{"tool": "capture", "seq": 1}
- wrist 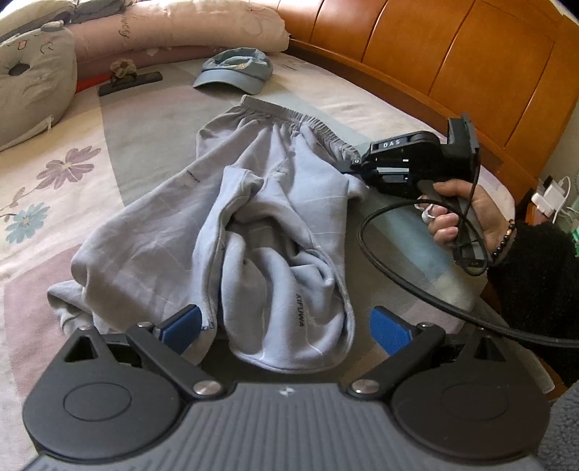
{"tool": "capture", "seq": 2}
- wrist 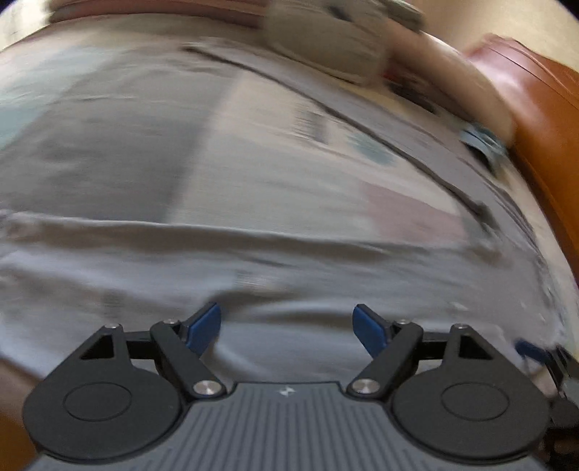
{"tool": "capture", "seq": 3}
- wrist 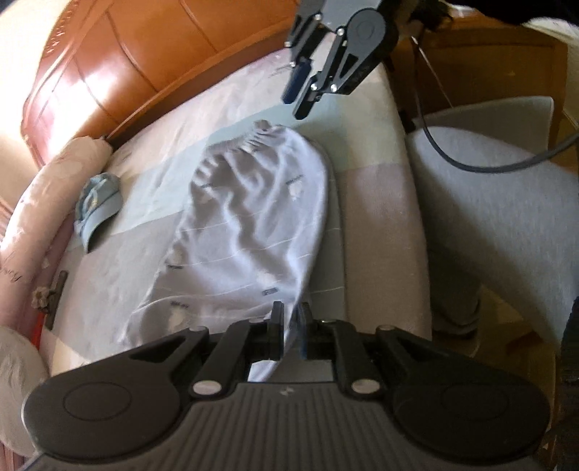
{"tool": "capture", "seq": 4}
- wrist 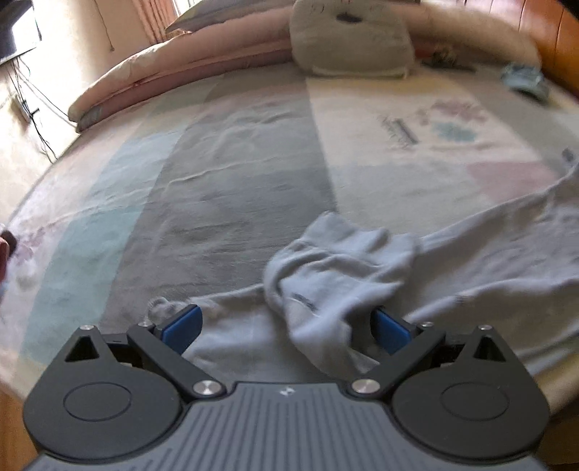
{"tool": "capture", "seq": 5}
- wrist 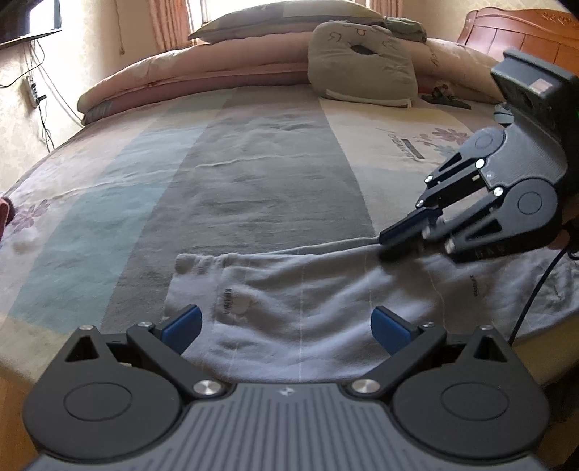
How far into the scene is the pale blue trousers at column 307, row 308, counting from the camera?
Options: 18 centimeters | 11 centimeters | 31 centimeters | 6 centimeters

18 centimeters

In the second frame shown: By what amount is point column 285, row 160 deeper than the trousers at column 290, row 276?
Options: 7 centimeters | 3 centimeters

7 centimeters

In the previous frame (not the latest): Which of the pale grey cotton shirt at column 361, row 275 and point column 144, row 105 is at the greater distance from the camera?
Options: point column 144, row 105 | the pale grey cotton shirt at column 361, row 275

point column 144, row 105

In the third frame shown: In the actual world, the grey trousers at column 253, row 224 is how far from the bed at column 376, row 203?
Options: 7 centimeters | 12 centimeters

12 centimeters

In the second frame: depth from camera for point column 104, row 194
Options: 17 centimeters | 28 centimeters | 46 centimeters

17 centimeters

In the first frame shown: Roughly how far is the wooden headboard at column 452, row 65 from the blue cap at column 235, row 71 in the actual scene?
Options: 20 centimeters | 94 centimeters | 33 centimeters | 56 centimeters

56 centimeters

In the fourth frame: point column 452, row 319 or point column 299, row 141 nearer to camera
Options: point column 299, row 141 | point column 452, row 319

point column 452, row 319

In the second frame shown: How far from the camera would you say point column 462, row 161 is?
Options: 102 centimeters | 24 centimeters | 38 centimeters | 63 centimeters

38 centimeters

